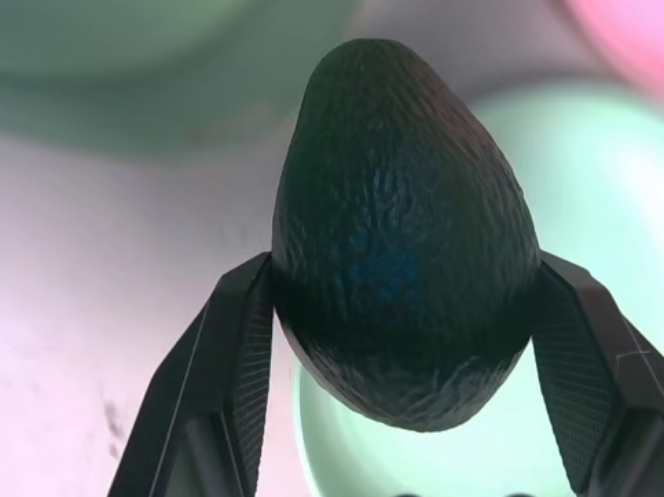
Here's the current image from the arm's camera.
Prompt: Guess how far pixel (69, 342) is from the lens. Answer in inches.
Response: 6.8

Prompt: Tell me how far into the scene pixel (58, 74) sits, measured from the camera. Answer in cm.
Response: 15.9

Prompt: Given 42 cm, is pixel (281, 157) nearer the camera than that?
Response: Yes.

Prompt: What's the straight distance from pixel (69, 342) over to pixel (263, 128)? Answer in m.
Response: 0.091

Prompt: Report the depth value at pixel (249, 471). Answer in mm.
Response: 92

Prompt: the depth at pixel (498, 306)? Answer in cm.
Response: 9.9

